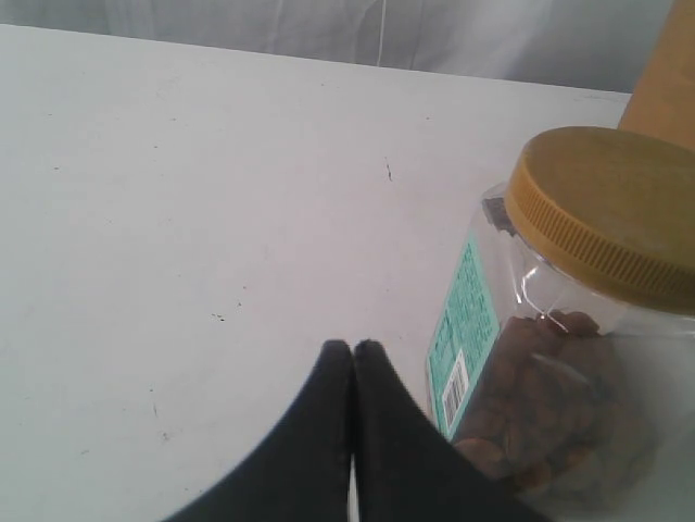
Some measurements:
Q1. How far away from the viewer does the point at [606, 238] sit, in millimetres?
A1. Around 166 millimetres.

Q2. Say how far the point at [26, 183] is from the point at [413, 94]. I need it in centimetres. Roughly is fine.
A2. Looks like 42 centimetres.

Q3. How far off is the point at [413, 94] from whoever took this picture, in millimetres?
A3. It's 638 millimetres away.

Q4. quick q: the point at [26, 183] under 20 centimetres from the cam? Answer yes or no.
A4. no

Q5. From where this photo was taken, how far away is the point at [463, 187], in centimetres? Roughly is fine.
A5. The point at [463, 187] sits about 48 centimetres away.

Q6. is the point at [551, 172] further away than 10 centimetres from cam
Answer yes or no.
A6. yes

